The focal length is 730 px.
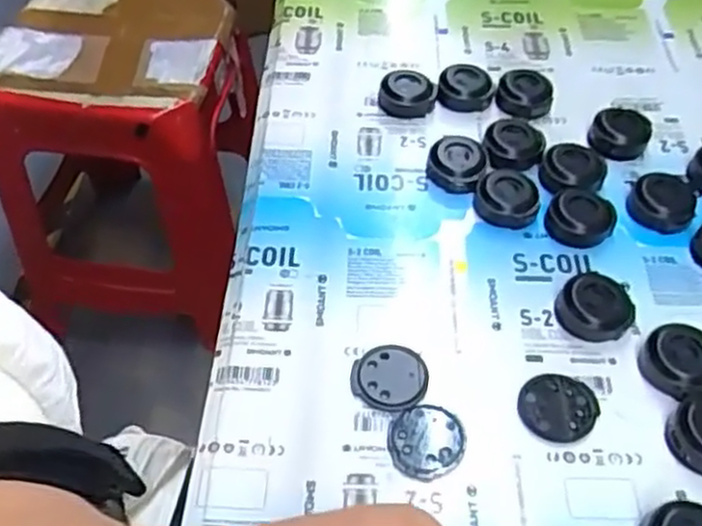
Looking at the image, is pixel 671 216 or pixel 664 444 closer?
pixel 664 444

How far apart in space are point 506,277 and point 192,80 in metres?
0.66

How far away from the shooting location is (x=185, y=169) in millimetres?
863

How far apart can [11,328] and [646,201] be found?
0.28 m

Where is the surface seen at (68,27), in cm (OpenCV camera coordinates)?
(-38.4, -32.1, 99.2)

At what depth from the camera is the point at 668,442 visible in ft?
0.92

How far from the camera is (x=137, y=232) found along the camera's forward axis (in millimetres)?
1413

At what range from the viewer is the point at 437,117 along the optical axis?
0.40m

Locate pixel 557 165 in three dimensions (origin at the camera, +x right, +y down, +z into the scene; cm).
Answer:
(10.2, -4.8, 36.1)

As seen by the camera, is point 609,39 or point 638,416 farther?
point 609,39

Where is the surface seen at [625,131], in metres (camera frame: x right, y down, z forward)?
(0.140, -0.067, 0.373)

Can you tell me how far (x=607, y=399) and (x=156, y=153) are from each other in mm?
678

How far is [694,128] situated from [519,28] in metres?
0.12

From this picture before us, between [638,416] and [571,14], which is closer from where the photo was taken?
[638,416]

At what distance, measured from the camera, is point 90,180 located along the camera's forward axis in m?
1.34

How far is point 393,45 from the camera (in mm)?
439

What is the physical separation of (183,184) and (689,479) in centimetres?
71.7

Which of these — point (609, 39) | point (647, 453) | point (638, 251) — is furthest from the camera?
point (609, 39)

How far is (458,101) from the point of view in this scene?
1.307ft

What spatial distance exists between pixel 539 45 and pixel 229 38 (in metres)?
0.65

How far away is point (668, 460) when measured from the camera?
27.8 cm

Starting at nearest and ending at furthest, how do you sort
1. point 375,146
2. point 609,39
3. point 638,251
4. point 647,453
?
point 647,453, point 638,251, point 375,146, point 609,39

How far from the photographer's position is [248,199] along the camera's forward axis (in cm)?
36.1
